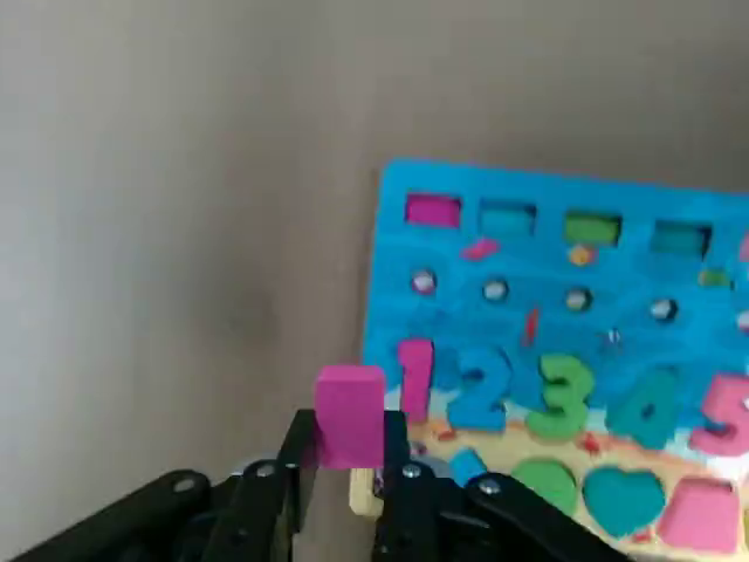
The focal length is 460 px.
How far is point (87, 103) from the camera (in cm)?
21.1
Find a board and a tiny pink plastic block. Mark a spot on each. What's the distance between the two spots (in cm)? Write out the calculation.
Board: at (557, 327), depth ≈ 20.8 cm
Tiny pink plastic block: at (349, 391), depth ≈ 14.7 cm
Gap across the image ≈ 9.3 cm
Depth gap = 20.8 - 14.7 = 6.1 cm
Total distance = √(gap across the image² + depth gap²) = √(9.3² + 6.1²) = 11.1 cm
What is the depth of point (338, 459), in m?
0.150
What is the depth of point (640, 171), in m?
0.199
